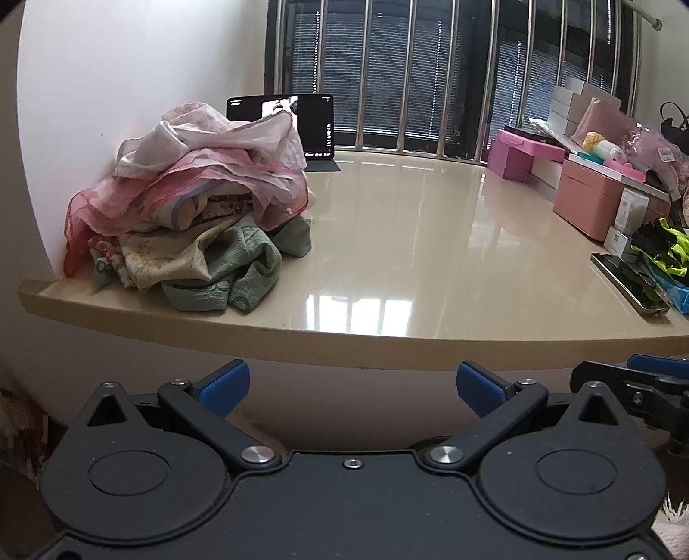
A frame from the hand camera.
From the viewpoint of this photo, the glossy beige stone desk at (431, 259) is 15.7 in away.
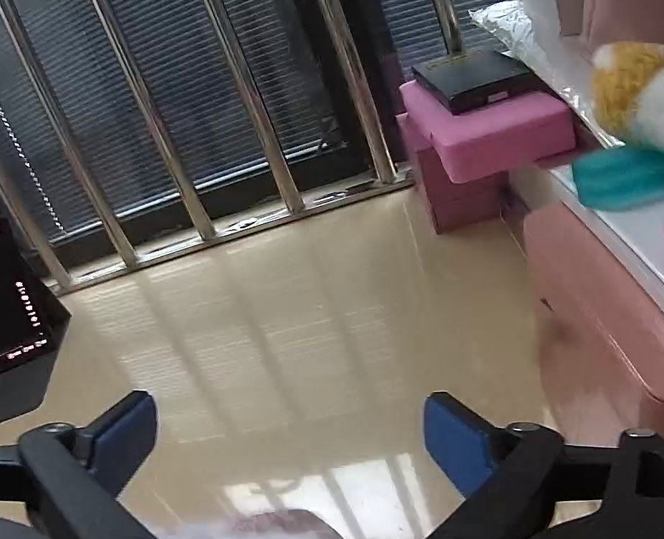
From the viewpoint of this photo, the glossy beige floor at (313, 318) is 20.3 in away.
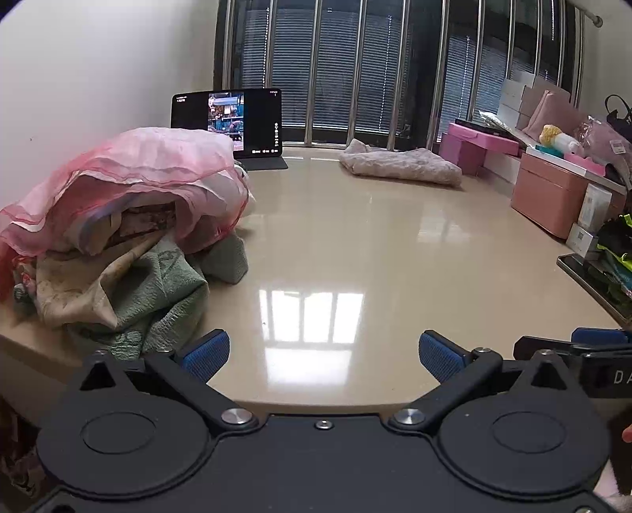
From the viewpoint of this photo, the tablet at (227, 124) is 26.8 in away.
